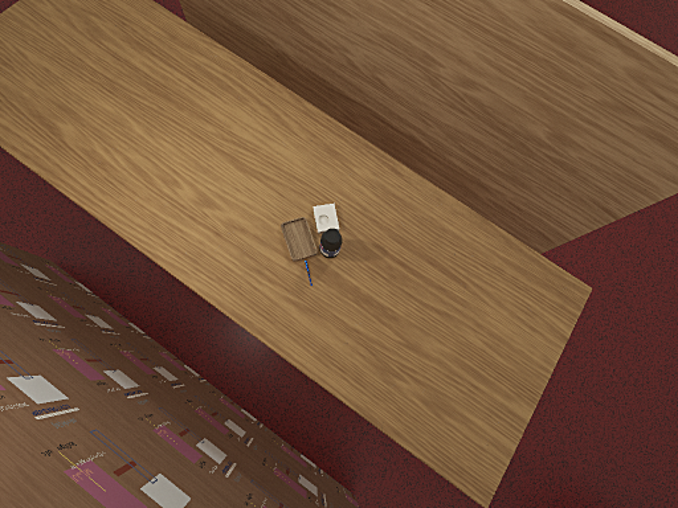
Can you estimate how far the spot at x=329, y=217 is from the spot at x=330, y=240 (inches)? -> 4
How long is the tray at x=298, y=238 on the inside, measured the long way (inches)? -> 3
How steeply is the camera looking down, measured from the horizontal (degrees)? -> 73
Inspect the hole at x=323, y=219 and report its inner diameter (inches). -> 1
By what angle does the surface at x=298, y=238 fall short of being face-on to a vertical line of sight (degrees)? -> 0
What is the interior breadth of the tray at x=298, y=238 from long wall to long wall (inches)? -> 2
